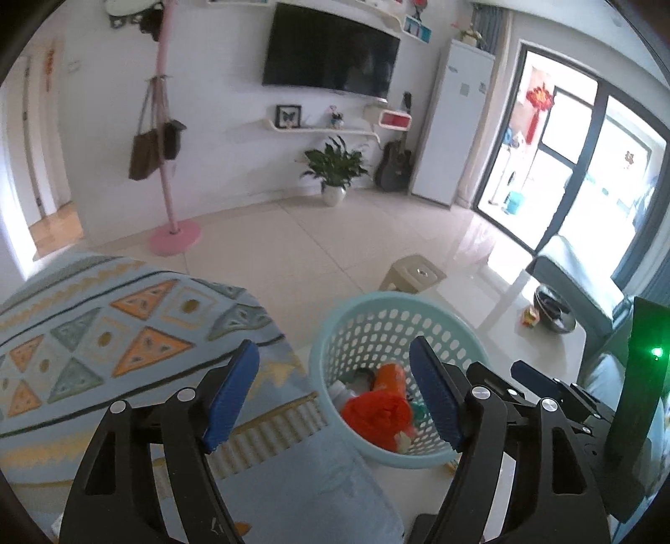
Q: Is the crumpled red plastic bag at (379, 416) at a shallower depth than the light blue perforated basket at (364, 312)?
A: Yes
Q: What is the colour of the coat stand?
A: Pink
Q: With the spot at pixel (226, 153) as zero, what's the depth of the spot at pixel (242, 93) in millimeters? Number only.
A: -223
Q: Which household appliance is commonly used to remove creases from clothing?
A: An iron
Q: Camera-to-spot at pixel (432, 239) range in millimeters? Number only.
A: 1883
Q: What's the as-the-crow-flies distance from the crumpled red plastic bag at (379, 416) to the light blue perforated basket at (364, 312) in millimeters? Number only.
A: 159
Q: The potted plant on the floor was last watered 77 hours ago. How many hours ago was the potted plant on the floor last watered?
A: 77 hours
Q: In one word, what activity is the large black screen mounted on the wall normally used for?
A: Viewing
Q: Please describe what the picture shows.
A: A wide-angle view from a gripper shows a bright living room with a perforated basket of items, a patterned cloth, a wall-mounted television and glass sliding doors.
